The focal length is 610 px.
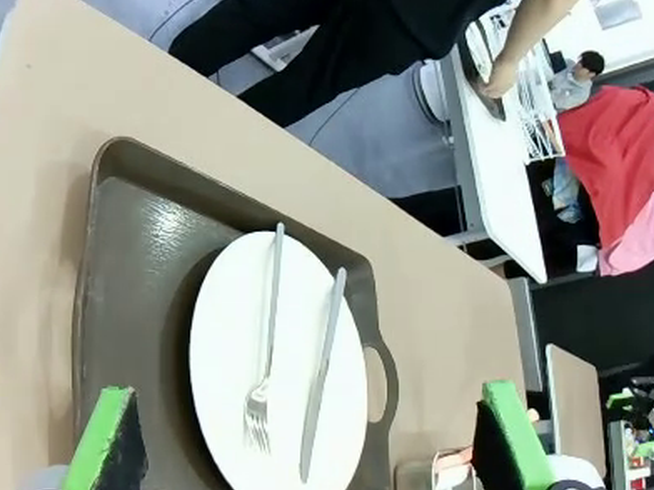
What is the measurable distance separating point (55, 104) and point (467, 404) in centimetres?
76.5

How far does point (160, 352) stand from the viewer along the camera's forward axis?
1.403ft

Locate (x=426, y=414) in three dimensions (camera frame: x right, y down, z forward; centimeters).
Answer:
(13.4, 22.7, 78.6)

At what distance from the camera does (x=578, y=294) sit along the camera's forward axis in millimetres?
3854

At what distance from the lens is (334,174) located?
0.729 meters

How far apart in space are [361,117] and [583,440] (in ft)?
5.930

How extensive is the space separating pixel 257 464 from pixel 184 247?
7.32 inches

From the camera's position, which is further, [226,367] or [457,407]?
[457,407]

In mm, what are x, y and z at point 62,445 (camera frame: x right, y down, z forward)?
(-164, 126, 339)

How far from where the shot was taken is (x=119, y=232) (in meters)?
0.423

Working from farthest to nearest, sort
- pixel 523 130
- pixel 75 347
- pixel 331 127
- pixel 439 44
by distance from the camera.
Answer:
1. pixel 331 127
2. pixel 523 130
3. pixel 439 44
4. pixel 75 347

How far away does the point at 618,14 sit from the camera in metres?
3.690

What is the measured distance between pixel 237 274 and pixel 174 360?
0.312 feet

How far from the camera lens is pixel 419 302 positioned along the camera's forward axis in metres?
0.853

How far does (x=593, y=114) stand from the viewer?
210.1 cm

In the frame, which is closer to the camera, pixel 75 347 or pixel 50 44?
pixel 75 347

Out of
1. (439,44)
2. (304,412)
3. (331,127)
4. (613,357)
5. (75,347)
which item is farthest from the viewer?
(613,357)

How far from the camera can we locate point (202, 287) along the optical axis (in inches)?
17.82

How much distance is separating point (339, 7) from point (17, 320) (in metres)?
1.099

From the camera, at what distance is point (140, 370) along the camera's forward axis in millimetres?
409

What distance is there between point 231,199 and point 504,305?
87.6 cm

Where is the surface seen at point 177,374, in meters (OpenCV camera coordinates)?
(-0.111, 0.097, 0.437)

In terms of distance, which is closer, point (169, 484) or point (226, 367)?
point (169, 484)
